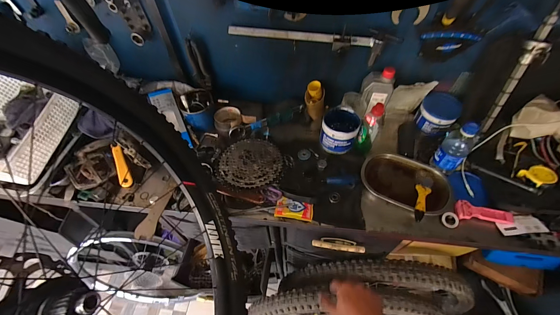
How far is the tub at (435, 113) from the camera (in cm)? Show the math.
Edges: (416, 113), (461, 113)
Actual size ≈ 13.3 cm
Apparent size = 461 − 416 = 45 px
Focal length ≈ 260 px
Distance = focal length × actual size ÷ apparent size = 260 × 13.3 ÷ 45 = 76.8 cm
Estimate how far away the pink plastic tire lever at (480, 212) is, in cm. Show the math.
Edges: (455, 209), (513, 215)
Actual size ≈ 14.2 cm
Apparent size = √((513 − 455)² + (215 − 209)²) = 58 px
Distance = focal length × actual size ÷ apparent size = 260 × 14.2 ÷ 58 = 63.7 cm
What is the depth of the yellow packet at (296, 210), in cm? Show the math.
Edges: (275, 205), (313, 211)
Actual size ≈ 9.4 cm
Apparent size = √((313 − 275)² + (211 − 205)²) = 38 px
Distance = focal length × actual size ÷ apparent size = 260 × 9.4 ÷ 38 = 64.3 cm
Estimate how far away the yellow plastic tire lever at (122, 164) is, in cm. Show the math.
Edges: (116, 144), (127, 188)
Actual size ≈ 12.3 cm
Apparent size = √((127 − 116)² + (188 − 144)²) = 45 px
Distance = focal length × actual size ÷ apparent size = 260 × 12.3 ÷ 45 = 71.1 cm
